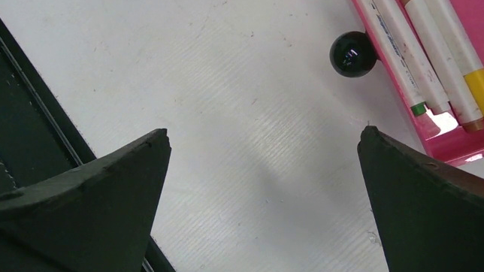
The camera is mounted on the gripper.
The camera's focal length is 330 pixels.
- If the photo were rotated 180 degrees, which side would the black knob end up on, left or right?
- Left.
- To bring the black knob into the middle of the view after focusing on the yellow cap at (477,79), should I tell the operator to pan left or right?
- Left.
- To centre the yellow cap at (477,79) in a zoomed-in view, which direction should the image itself be dragged, left or right?
- Left.
